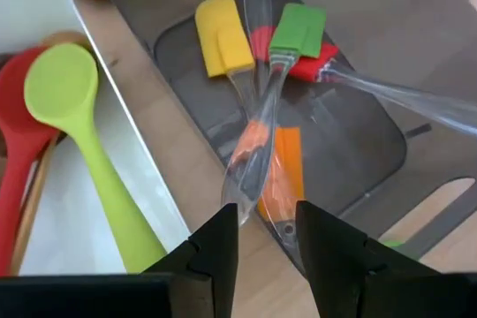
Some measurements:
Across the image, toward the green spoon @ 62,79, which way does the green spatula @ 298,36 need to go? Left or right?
left
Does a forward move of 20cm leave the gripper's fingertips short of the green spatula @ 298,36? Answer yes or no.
no
